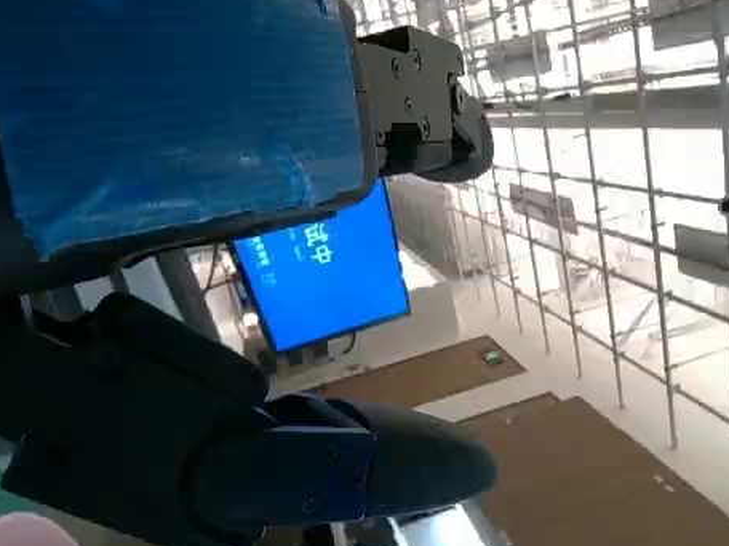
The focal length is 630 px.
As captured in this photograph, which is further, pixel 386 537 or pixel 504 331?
pixel 504 331

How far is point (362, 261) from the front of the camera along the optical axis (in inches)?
55.21

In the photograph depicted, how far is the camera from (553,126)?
154.35 inches

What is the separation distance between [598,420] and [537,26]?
2.346m

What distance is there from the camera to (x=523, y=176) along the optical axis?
4440 mm

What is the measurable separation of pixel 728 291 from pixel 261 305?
249.0cm

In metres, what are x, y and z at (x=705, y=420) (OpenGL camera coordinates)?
(1.775, -0.768, -3.159)

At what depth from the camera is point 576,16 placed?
3.436 metres

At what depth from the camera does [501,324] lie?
4812 millimetres

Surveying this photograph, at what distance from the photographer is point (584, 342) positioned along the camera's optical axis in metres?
4.096

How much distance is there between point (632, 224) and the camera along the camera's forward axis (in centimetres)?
351.1

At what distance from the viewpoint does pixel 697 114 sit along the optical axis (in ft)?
9.028

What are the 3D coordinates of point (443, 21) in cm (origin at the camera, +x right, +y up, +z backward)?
(57.1, 180.3, -461.5)

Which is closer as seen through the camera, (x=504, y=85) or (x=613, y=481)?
(x=613, y=481)

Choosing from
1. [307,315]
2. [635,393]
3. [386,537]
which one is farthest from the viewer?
[635,393]

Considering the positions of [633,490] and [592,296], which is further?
[592,296]

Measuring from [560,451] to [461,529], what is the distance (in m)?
0.667

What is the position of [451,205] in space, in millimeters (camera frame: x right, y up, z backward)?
(721, 554, -5222)

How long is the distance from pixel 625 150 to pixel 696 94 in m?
0.681

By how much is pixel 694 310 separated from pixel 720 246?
1.475 ft

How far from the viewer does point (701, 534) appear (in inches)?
94.84

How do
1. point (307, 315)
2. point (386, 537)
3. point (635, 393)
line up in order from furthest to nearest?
point (635, 393)
point (386, 537)
point (307, 315)

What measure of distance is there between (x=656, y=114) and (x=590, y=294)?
4.574ft
